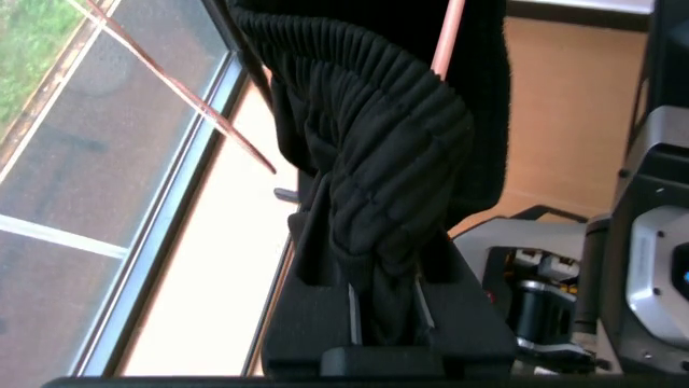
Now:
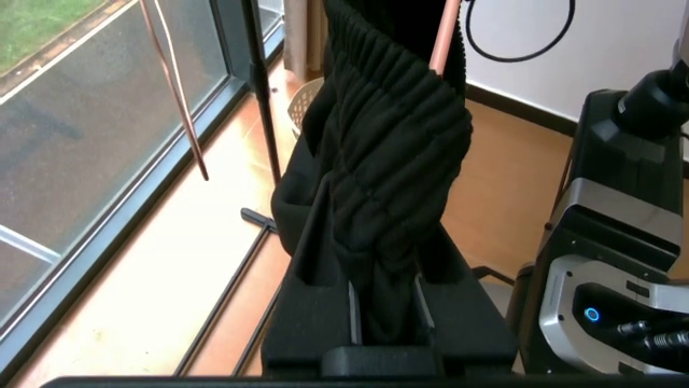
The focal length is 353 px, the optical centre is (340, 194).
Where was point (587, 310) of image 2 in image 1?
[687, 274]
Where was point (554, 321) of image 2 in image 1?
[648, 296]
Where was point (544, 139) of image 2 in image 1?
[591, 41]
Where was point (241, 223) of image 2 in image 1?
[277, 202]
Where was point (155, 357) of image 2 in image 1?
[227, 344]
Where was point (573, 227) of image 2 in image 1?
[658, 172]
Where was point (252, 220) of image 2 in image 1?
[287, 198]
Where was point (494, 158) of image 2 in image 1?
[534, 77]
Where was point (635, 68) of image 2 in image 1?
out of view
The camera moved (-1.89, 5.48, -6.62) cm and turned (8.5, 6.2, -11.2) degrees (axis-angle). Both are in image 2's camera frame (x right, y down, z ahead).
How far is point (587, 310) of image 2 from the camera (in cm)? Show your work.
In image 1: (687, 274)
Lens distortion: small
Corrected for the turn = (687, 274) rotated by (-8.5, -6.2, 11.2) degrees = (610, 382)
Shift in y = 382 − 310 = 72 px
Pixels from centre = 382 − 194 = 188 px
Depth = (focal length × move down − pixels from centre × move ahead) ÷ shift = (353 × 5.48 − 188 × (-6.62)) ÷ 72 = (1934.44 − (-1244.56)) ÷ 72 = 3179 ÷ 72 = 44.2 cm
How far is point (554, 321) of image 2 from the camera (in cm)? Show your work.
In image 1: (648, 296)
Lens distortion: small
Corrected for the turn = (648, 296) rotated by (-8.5, -6.2, 11.2) degrees = (574, 399)
Shift in y = 399 − 321 = 78 px
Pixels from centre = 399 − 194 = 205 px
Depth = (focal length × move down − pixels from centre × move ahead) ÷ shift = (353 × 5.48 − 205 × (-6.62)) ÷ 78 = (1934.44 − (-1357.1)) ÷ 78 = 3291.54 ÷ 78 = 42.2 cm
